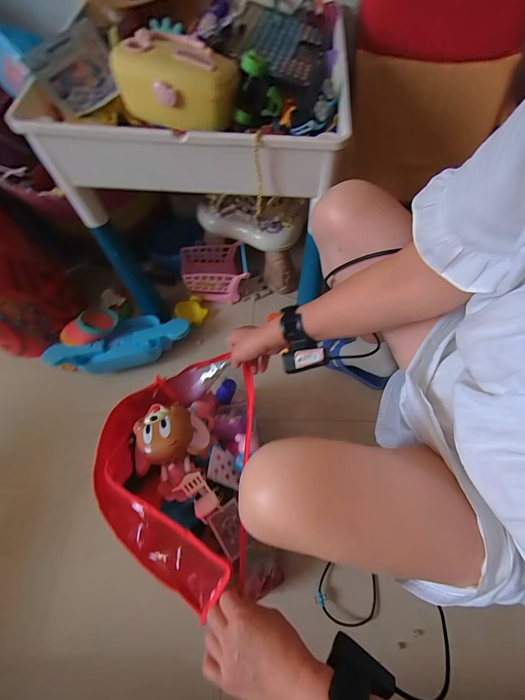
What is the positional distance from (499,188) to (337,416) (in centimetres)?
64.8

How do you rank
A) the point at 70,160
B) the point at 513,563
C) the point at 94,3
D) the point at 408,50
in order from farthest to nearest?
the point at 408,50 → the point at 94,3 → the point at 70,160 → the point at 513,563

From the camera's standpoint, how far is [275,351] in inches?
20.76

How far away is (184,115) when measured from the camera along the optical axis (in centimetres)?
58.6

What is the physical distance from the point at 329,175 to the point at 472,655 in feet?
3.157

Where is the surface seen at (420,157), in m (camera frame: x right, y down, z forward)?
(0.412, -0.476, 0.816)

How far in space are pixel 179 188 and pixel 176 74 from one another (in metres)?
0.147

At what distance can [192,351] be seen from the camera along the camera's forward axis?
908 millimetres

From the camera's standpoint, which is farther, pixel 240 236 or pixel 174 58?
pixel 240 236

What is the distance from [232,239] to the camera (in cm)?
91.5

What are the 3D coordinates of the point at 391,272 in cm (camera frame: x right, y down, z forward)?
(15.8, -8.7, 36.9)

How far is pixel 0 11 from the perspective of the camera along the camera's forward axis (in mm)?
949

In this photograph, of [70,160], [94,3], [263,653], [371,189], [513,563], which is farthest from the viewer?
[94,3]

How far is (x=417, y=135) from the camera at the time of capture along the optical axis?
79.0 cm

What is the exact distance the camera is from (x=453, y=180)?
26.1cm

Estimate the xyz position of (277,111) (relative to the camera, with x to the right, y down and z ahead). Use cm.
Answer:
(3.6, -40.8, 60.7)

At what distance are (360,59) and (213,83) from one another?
422mm

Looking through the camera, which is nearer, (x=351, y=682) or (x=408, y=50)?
(x=351, y=682)

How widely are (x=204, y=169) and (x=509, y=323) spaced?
1.670 ft

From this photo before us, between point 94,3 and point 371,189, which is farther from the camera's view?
point 94,3

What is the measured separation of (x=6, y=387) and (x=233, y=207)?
78.5 centimetres

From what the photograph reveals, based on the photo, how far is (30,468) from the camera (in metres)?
0.809

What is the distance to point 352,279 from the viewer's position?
1.361 feet
